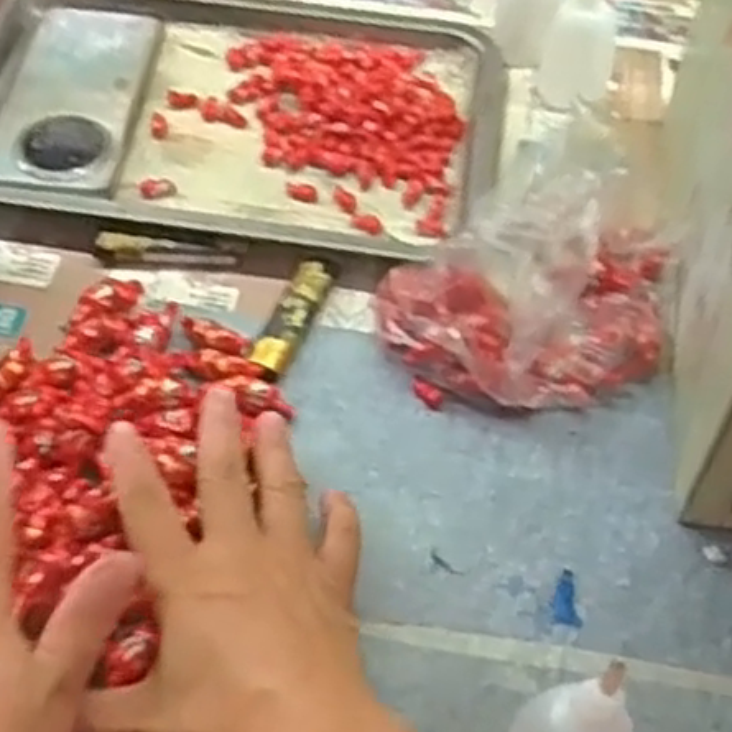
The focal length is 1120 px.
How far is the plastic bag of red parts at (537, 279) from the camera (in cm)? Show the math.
Opposite edges: (578, 111), (578, 408)
Actual size ≈ 14.0 cm
Apparent size = 408 - 111 = 297 px
Distance from the camera = focal length · actual size / apparent size = 1120 · 14.0 / 297 = 52.8 cm
